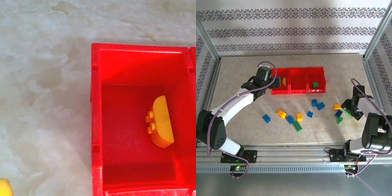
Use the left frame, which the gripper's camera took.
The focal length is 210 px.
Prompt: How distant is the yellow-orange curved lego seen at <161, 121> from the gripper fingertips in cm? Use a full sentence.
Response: Measured at the fingertips, my distance to the yellow-orange curved lego seen at <161, 121> is 18.3 cm.

